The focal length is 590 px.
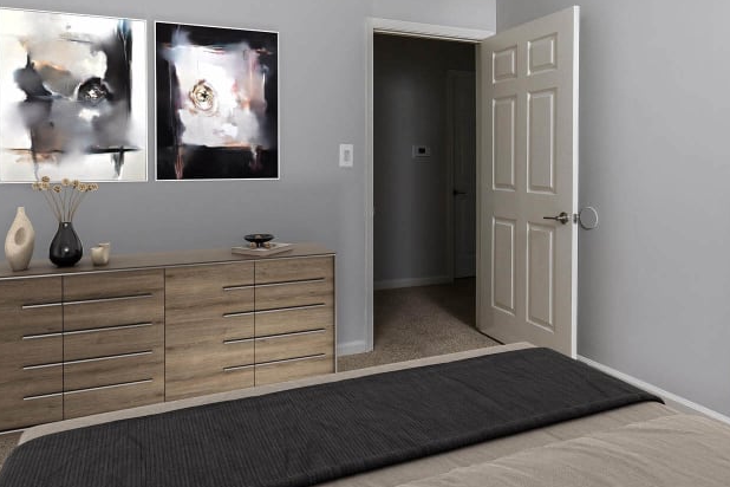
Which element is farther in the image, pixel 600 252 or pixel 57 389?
pixel 600 252

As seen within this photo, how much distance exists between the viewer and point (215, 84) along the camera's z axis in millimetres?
3374

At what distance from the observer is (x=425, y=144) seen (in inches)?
236

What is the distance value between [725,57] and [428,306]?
10.3 ft

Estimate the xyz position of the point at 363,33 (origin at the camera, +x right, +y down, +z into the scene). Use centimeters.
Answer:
(-1, -139, 376)

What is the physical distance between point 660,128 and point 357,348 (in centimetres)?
226

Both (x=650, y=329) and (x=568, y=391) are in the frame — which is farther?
(x=650, y=329)

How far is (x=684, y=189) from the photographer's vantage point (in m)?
2.90

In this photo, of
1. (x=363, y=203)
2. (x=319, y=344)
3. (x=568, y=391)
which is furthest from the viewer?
(x=363, y=203)

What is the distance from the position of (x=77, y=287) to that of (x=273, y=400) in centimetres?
154

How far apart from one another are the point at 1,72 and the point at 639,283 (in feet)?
11.6

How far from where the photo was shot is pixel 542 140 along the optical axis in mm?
3514

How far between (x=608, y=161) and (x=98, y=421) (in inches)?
114

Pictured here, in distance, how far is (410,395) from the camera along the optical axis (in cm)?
165

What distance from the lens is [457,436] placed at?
1.42 m

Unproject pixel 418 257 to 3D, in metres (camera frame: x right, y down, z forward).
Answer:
(0.56, 0.13, 6.11)

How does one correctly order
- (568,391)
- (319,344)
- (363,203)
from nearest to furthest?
(568,391) < (319,344) < (363,203)

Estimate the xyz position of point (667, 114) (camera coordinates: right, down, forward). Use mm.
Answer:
(1551, -666, 2939)

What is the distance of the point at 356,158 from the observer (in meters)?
3.84

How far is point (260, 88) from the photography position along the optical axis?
3.49 meters

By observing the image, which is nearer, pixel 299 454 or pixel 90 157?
pixel 299 454

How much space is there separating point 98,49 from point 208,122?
689 mm

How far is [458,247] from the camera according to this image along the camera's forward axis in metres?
6.31
